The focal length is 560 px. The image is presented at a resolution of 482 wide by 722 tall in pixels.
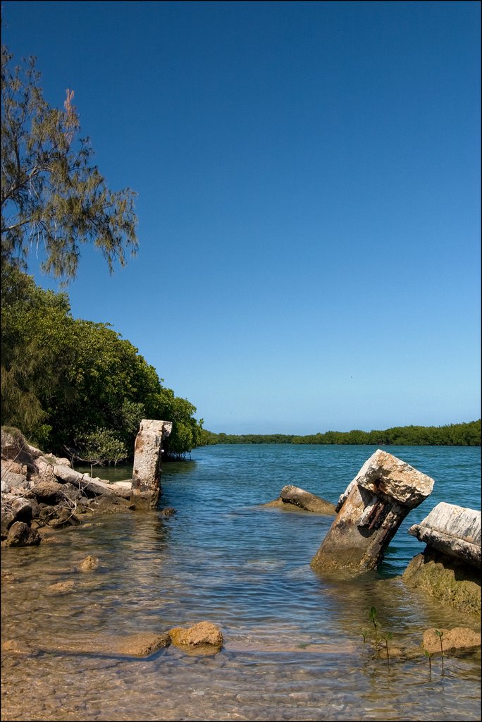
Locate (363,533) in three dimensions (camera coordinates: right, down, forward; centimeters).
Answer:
(205, 289, 945)

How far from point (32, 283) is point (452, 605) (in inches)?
431

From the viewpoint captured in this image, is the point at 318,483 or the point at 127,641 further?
the point at 318,483

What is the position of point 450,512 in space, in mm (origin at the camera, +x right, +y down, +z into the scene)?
(2777, 2012, 7461)

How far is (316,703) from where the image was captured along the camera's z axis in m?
4.46

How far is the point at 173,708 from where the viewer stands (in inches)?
169

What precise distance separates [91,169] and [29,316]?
41.2ft

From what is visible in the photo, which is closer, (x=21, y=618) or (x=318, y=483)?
(x=21, y=618)

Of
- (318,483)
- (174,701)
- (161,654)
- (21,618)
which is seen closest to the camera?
(174,701)

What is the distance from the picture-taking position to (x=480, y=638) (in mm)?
5738

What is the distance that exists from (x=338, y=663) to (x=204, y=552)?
5.86m

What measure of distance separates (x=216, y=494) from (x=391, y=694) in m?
18.6

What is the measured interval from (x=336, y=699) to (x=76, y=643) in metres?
2.71

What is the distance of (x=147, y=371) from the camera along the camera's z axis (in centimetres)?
3975

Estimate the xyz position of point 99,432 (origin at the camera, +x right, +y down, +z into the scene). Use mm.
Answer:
(-7792, 3944, 31062)

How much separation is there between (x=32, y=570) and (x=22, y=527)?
208 centimetres

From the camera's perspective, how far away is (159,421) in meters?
17.7

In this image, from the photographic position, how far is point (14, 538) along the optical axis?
10352mm

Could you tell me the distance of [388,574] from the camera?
9203 mm

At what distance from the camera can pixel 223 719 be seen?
4203 millimetres

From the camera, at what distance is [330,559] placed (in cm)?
941

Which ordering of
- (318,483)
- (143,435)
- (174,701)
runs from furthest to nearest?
(318,483)
(143,435)
(174,701)

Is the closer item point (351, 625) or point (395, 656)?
point (395, 656)
